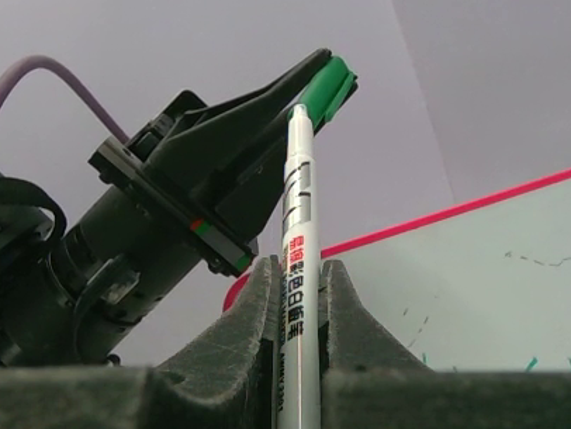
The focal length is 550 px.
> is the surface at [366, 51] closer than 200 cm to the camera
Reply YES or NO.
YES
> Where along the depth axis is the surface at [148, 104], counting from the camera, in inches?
29.0 in
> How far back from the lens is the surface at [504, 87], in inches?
29.1 in
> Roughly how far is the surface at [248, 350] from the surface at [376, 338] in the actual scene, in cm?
2.2 cm
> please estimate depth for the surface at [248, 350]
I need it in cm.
8.9 cm
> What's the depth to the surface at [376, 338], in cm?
9.3 cm
